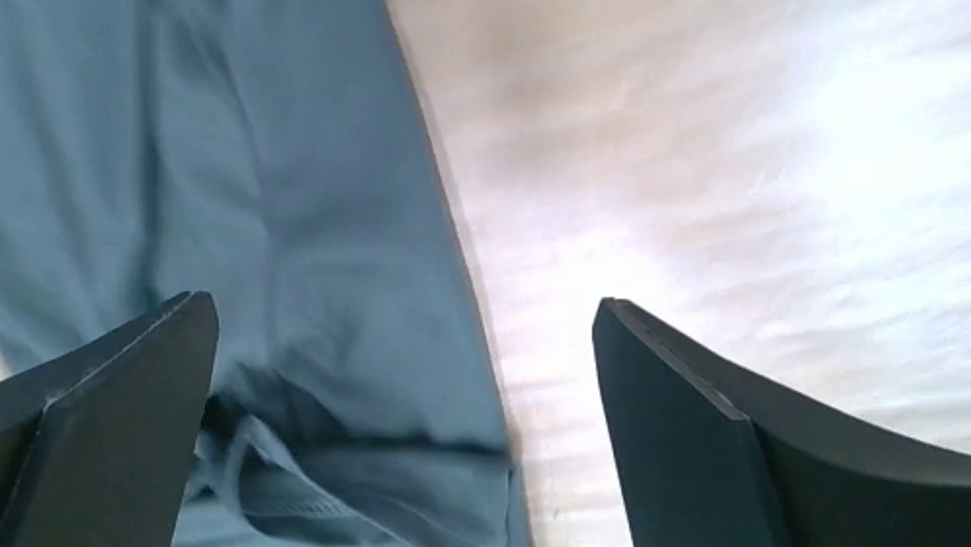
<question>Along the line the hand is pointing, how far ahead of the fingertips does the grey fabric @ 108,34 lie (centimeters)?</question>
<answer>13.5 centimeters</answer>
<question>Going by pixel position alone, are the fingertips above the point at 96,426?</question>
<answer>yes</answer>
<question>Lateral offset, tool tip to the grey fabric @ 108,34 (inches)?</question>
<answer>4.1 inches left</answer>
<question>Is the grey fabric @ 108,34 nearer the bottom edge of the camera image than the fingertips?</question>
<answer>no</answer>
